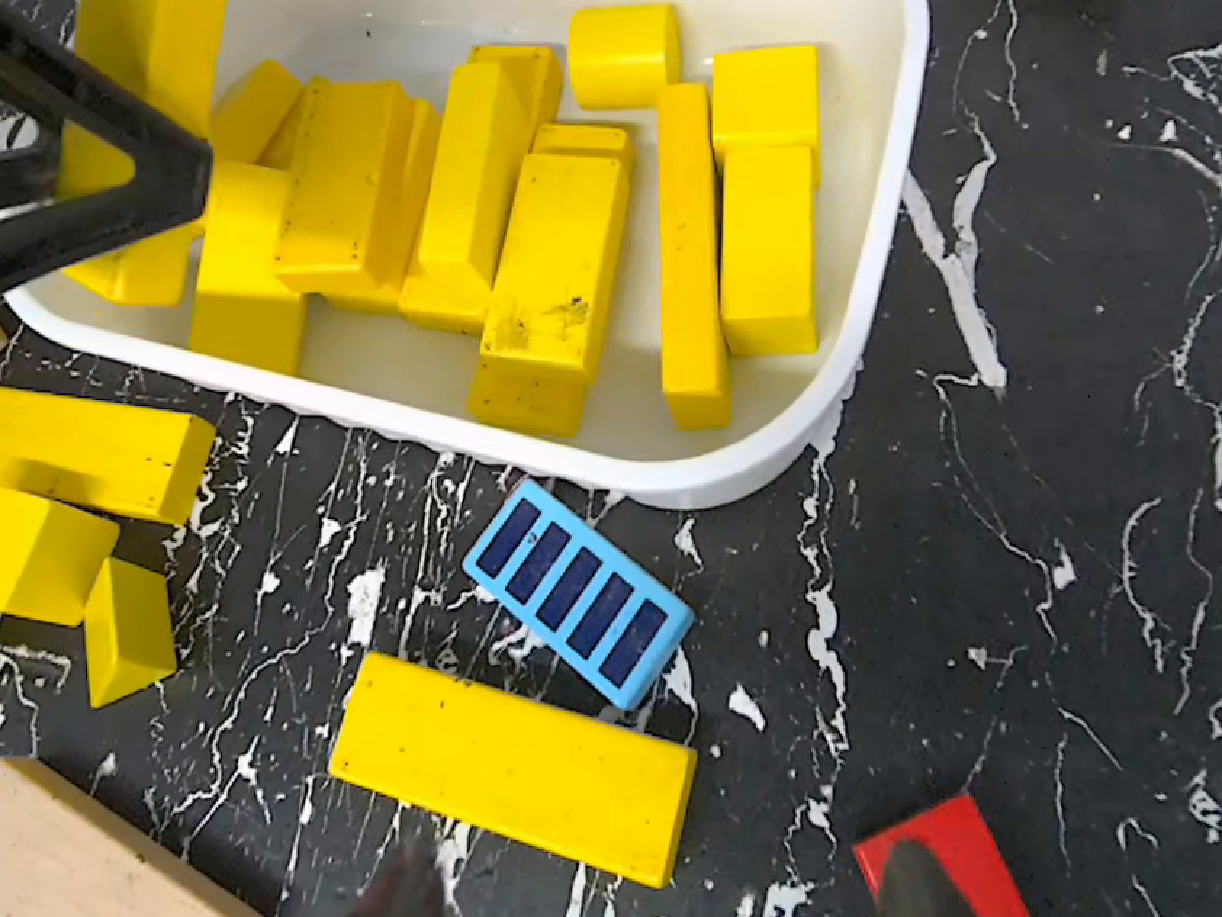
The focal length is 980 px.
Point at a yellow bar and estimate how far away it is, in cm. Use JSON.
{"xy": [116, 459], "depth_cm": 29.4}
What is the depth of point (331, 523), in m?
0.29
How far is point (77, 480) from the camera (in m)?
0.29
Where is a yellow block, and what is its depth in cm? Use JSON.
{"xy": [504, 762], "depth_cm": 24.3}
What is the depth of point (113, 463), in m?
0.29
